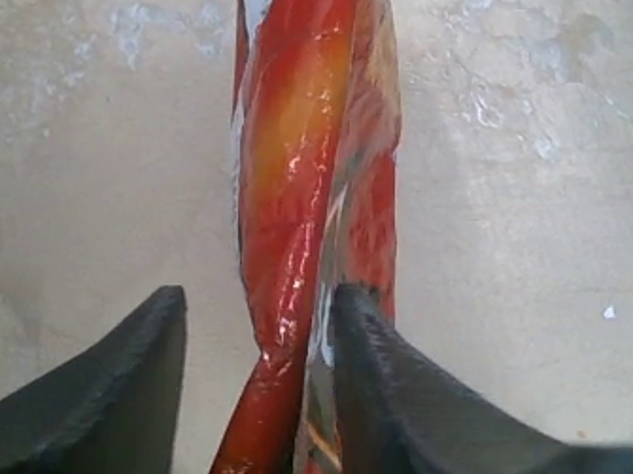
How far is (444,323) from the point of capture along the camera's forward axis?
33.4cm

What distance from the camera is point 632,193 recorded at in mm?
353

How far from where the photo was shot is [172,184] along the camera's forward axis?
328 mm

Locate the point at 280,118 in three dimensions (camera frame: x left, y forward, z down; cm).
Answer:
(0.6, 11.9, -2.0)

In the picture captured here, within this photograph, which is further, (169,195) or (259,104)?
(169,195)

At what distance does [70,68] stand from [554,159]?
0.231 m

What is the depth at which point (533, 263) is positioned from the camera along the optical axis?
343 mm

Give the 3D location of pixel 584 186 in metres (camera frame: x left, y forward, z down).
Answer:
(-0.128, 0.351, -0.025)

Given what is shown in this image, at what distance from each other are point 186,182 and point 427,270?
116 millimetres

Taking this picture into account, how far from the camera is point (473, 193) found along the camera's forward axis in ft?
1.129

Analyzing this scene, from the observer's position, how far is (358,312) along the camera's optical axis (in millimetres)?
127

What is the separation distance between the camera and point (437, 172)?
1.127 ft

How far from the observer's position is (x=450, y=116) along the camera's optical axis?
13.71 inches

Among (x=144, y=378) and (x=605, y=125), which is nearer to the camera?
(x=144, y=378)

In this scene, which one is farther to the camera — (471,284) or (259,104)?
(471,284)

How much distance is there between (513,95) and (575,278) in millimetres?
91

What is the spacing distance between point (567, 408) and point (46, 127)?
0.265 metres

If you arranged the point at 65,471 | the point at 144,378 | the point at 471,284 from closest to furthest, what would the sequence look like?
the point at 65,471 → the point at 144,378 → the point at 471,284

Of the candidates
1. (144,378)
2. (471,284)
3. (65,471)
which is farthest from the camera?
(471,284)

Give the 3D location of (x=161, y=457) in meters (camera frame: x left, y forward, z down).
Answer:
(0.025, 0.121, 0.035)

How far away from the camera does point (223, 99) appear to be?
13.26 inches

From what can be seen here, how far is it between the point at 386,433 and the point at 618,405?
29.2 cm

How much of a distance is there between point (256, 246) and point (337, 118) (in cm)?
2.5
